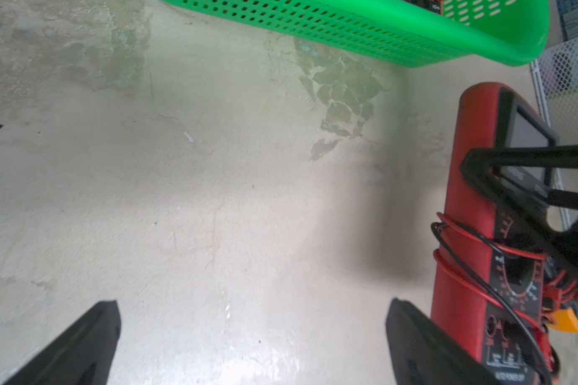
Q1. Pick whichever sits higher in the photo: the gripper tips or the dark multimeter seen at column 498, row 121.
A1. The dark multimeter seen at column 498, row 121.

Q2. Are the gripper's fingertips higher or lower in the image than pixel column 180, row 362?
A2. Higher.

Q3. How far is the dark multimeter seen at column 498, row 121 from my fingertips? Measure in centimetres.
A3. 20.9cm.

